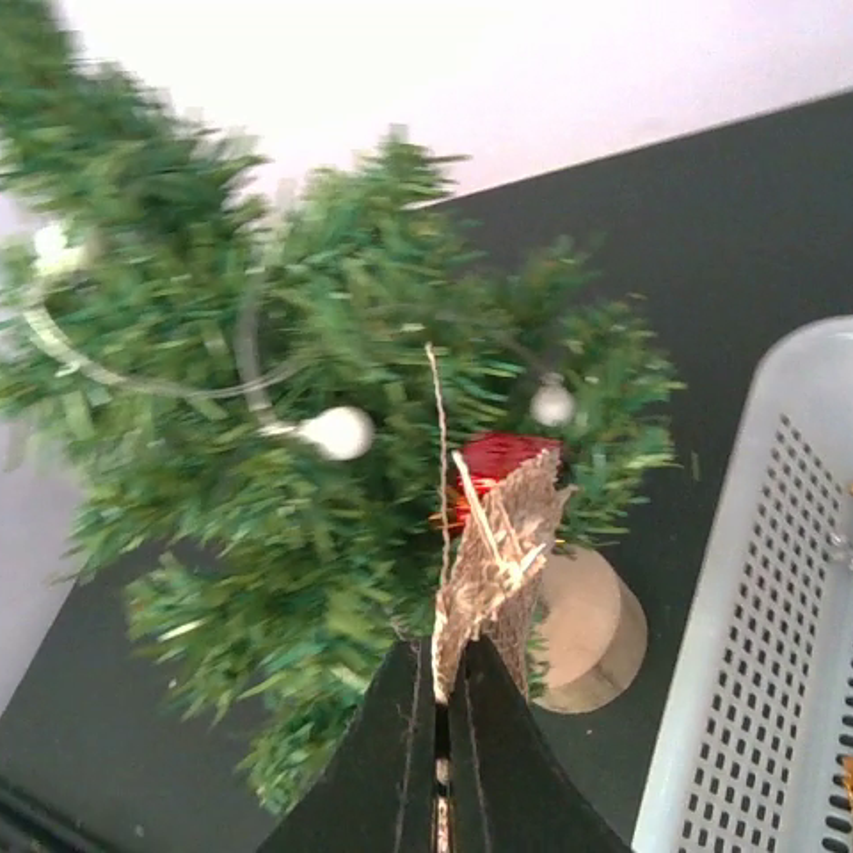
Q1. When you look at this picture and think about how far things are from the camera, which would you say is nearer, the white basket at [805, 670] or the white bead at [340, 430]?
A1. white bead

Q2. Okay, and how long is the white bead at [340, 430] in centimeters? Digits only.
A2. 2.1

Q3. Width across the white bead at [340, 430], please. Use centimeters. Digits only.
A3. 1.5

